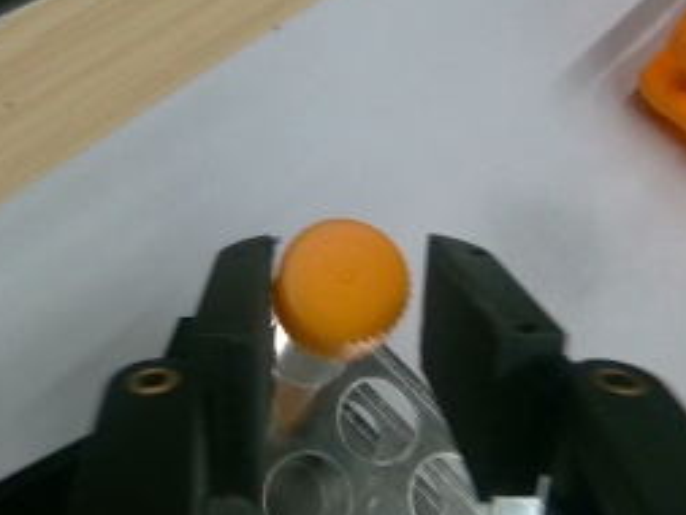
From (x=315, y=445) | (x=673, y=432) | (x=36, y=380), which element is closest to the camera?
(x=673, y=432)

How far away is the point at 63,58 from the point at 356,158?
0.149 meters

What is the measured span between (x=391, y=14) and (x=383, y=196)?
0.342 feet

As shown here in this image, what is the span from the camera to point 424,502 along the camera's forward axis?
5.20 inches

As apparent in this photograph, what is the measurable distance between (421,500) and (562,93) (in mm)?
226

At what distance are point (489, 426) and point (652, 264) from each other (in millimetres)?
217

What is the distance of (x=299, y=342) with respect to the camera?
0.076 meters

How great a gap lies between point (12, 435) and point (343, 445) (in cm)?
11.9

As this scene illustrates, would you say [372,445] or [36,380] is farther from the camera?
[36,380]

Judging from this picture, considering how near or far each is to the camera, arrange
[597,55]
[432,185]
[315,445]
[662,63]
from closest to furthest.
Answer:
[315,445] → [432,185] → [662,63] → [597,55]

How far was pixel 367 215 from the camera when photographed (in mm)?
243

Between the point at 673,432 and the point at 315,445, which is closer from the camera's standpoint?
the point at 673,432

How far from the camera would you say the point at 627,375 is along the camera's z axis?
0.073 metres

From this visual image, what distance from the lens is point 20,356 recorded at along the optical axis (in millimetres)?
192

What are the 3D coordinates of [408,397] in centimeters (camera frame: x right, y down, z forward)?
(1.5, 3.3, 14.1)

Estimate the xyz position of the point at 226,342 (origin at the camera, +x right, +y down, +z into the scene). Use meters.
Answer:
(-0.015, 0.011, 0.072)

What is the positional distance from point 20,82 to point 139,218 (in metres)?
0.103

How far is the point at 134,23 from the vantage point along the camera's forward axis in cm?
28.3

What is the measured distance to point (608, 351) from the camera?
241 millimetres

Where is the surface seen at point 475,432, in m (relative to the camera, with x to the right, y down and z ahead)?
(0.018, 0.024, 0.082)

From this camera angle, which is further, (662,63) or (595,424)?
(662,63)

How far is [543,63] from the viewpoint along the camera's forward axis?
29.8 cm

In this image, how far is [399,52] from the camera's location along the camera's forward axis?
282 millimetres
